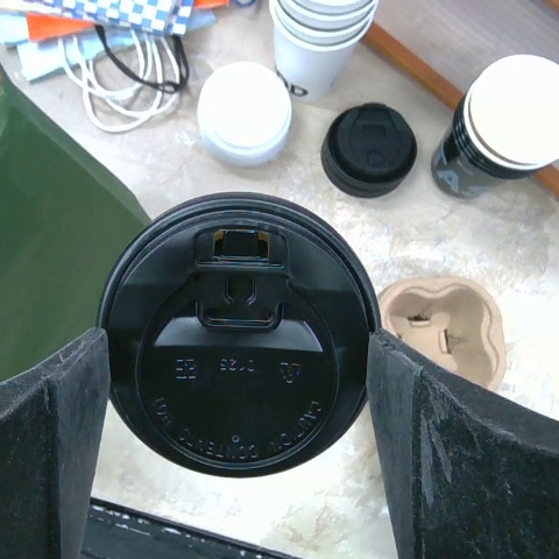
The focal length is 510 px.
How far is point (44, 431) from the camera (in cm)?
9.5
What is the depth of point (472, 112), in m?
0.387
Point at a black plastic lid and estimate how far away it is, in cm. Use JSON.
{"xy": [370, 142], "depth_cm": 47.7}
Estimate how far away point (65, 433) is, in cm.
10.6
